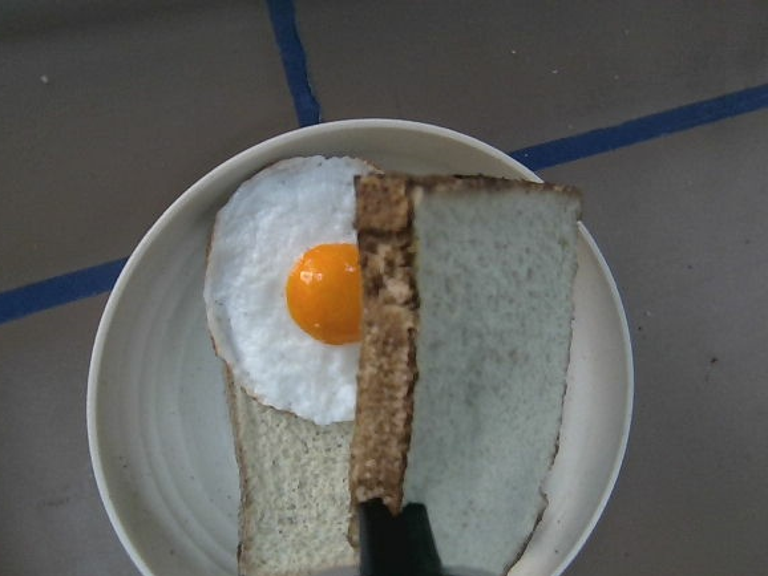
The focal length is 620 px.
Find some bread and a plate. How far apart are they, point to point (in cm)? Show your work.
Bread: pixel (468, 258), depth ≈ 14.8 cm
Plate: pixel (161, 445), depth ≈ 21.5 cm
Difference across the image ≈ 11.0 cm
Depth difference = 21.5 - 14.8 = 6.7 cm
Straight-line distance = √(difference across the image² + depth difference²) = √(11.0² + 6.7²) = 12.9 cm
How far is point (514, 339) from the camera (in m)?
0.164
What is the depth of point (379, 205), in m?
0.138
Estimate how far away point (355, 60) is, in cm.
23.2
